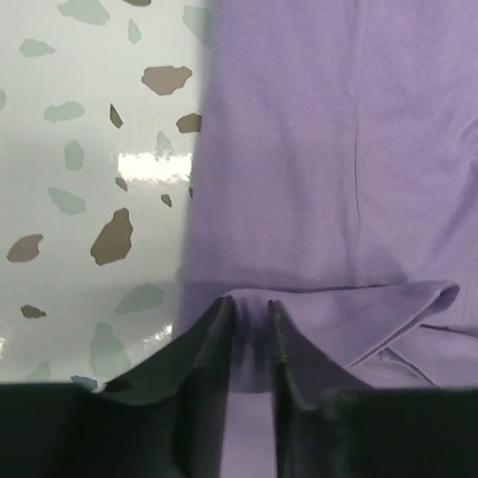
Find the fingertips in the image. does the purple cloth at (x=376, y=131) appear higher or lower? higher
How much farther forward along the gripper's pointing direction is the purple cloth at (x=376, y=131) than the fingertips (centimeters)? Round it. approx. 10 cm
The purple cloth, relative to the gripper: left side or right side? right
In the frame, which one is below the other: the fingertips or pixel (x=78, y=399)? pixel (x=78, y=399)
